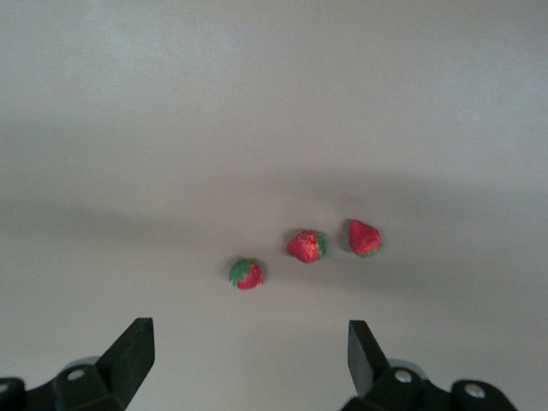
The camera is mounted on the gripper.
Which is closer to where the photo was taken from, the spot at (405, 396) or the spot at (323, 385)?
1: the spot at (323, 385)
2: the spot at (405, 396)
Answer: 2: the spot at (405, 396)
The spot at (380, 270) vs the spot at (306, 33): is the first one farther from the camera?
1: No
2: Yes
Answer: 2: Yes
Q: distance between the spot at (30, 205) and the spot at (384, 118)?
1: 14.3 inches
2: 124.3 inches
3: 60.4 inches
4: 29.3 inches
Answer: 1: 14.3 inches
What's the depth of the spot at (384, 118) in this frame?
1: 25.6 inches
2: 12.1 inches
3: 2.7 inches
4: 5.8 inches
Answer: 2: 12.1 inches
Can you tell me which is farther away, the spot at (30, 205) or the spot at (351, 390)?
1: the spot at (30, 205)
2: the spot at (351, 390)
Answer: 2: the spot at (351, 390)
